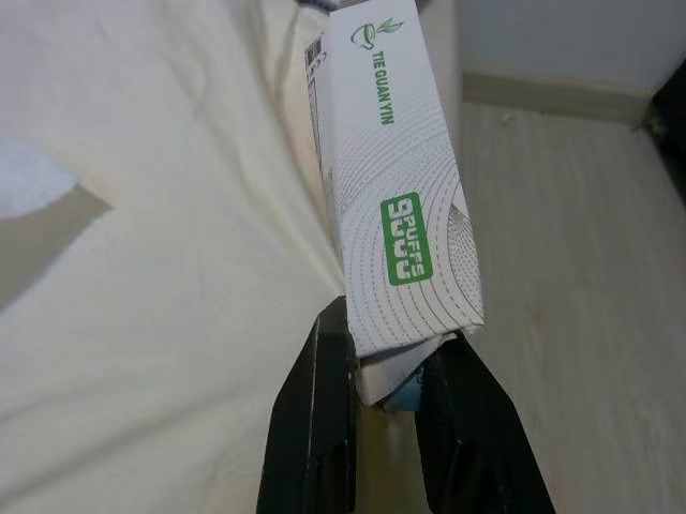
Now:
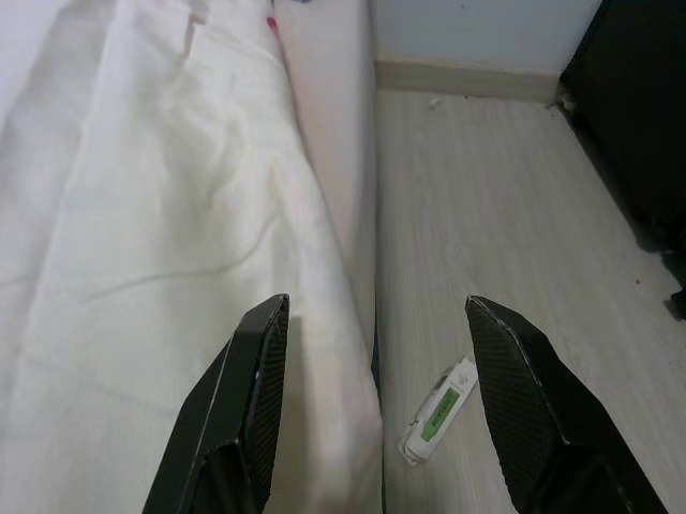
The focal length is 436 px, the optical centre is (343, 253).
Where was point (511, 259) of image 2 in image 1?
[578, 301]
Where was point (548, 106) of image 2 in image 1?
[634, 128]
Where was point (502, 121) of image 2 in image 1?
[579, 143]
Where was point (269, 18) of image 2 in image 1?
moved
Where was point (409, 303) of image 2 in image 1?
hidden
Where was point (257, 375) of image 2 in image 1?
on the gripper
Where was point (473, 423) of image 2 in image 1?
hidden
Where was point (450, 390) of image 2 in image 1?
hidden
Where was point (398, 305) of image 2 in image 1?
hidden
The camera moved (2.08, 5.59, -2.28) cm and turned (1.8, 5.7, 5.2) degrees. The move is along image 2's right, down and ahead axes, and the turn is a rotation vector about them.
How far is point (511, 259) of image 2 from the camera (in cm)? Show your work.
In image 1: (578, 301)
Lens distortion: small
Corrected for the turn = (578, 301) rotated by (-1.8, -5.7, -5.2) degrees = (529, 294)
Parallax in y = 294 - 259 = 35 px
Pixels from centre = 294 - 253 = 41 px
Depth = (focal length * move down - pixels from centre * move ahead) / parallax = (436 * 5.59 - 41 * (-2.28)) / 35 = (2437.24 - (-93.48)) / 35 = 2530.72 / 35 = 72.3 cm
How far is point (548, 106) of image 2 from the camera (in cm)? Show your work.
In image 1: (634, 128)
Lens distortion: small
Corrected for the turn = (634, 128) rotated by (-1.8, -5.7, -5.2) degrees = (562, 127)
Parallax in y = 127 - 106 = 21 px
Pixels from centre = 127 - 253 = -126 px
Depth = (focal length * move down - pixels from centre * move ahead) / parallax = (436 * 5.59 - (-126) * (-2.28)) / 21 = (2437.24 - 287.28) / 21 = 2149.96 / 21 = 102.4 cm
